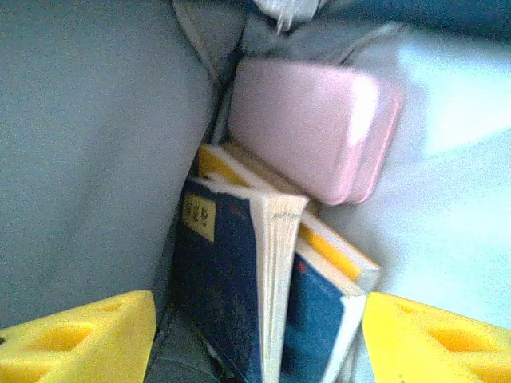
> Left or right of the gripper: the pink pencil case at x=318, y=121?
right
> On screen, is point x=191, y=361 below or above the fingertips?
below
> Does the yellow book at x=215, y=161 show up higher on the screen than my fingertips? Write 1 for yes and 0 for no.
1
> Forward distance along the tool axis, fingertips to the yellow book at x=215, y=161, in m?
0.196 m
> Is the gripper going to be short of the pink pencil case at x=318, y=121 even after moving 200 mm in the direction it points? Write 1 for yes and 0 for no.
0
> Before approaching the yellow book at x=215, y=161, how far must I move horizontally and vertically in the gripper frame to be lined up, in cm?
left 3.9 cm, then down 2.9 cm
